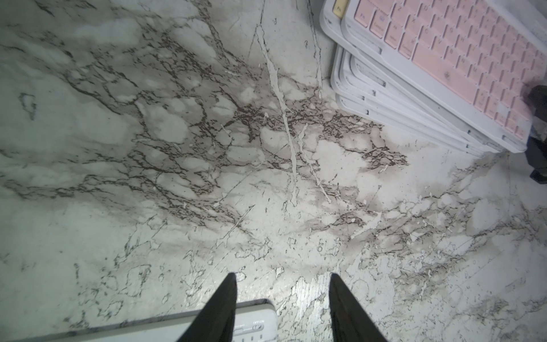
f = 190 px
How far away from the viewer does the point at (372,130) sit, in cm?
20.9 cm
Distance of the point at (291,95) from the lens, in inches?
7.0 in
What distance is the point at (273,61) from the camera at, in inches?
6.8 in
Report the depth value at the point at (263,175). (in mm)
170 mm
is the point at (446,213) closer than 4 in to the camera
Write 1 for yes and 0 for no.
0
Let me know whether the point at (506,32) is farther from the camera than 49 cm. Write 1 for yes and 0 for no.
0
